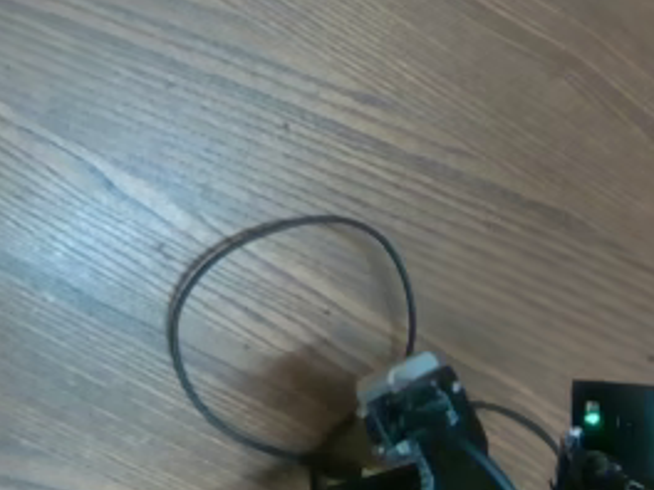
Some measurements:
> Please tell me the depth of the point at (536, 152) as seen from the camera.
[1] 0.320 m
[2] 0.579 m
2
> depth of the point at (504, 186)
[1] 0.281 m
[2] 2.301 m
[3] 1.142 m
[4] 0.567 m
4
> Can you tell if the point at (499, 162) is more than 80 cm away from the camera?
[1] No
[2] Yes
1
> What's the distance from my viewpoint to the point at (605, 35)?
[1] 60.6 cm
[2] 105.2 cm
1
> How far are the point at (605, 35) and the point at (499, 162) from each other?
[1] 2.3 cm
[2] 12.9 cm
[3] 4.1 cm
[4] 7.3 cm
2
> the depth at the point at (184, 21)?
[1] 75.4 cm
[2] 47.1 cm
2
